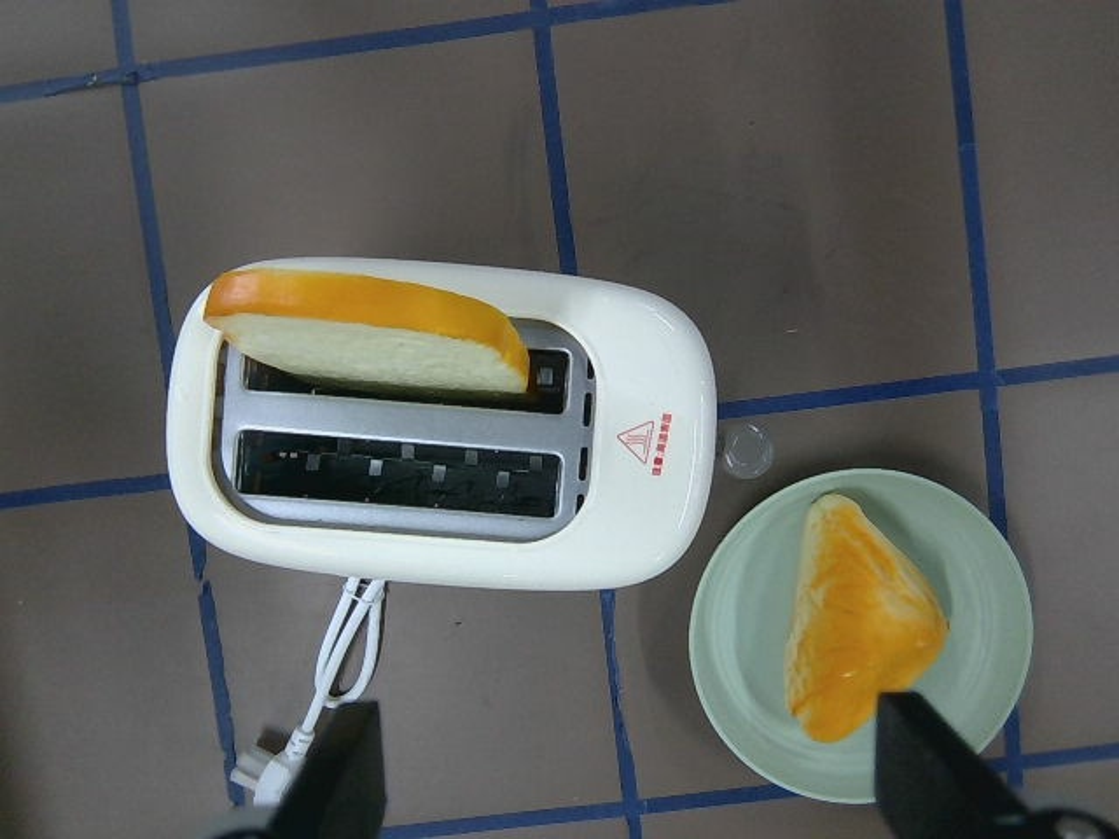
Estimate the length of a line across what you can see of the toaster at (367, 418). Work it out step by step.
True size: about 21.7 cm
Edge pixels: (169, 404), (713, 443)
Size in pixels = sqrt((713 - 169)^2 + (443 - 404)^2) = 545 px
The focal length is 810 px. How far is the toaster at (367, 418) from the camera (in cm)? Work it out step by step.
Depth = focal length * true size / size in pixels = 810 * 21.7 / 545 = 32.3 cm
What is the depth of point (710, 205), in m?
0.475
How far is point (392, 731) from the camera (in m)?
0.503
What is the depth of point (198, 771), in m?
0.508
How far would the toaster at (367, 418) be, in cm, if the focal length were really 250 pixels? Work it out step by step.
Depth = focal length * true size / size in pixels = 250 * 21.7 / 545 = 10.0 cm
